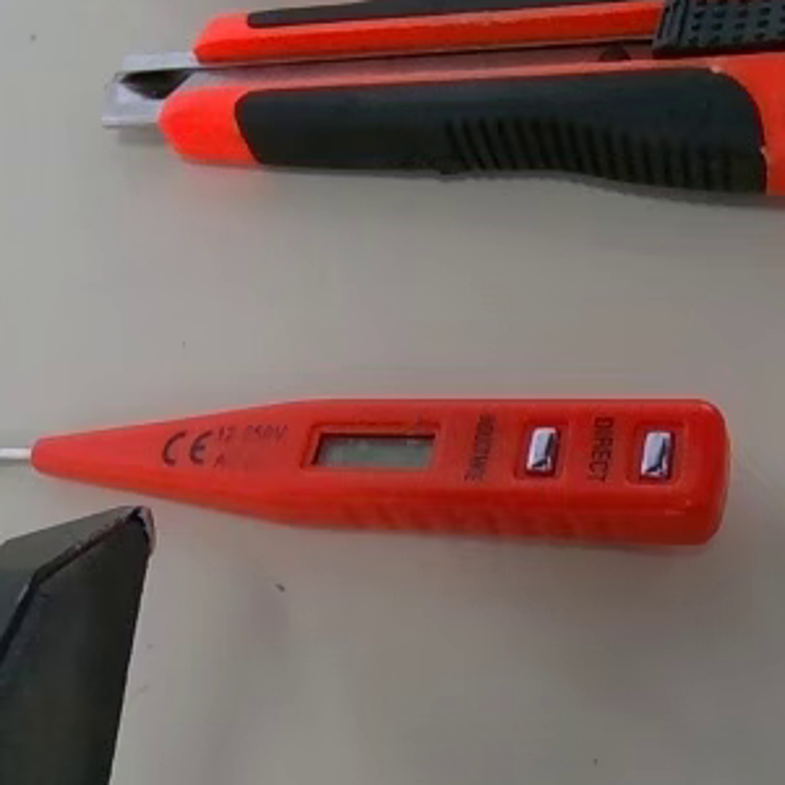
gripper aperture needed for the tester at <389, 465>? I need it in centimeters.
about 1.6 centimeters
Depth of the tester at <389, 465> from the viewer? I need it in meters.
about 0.131 meters
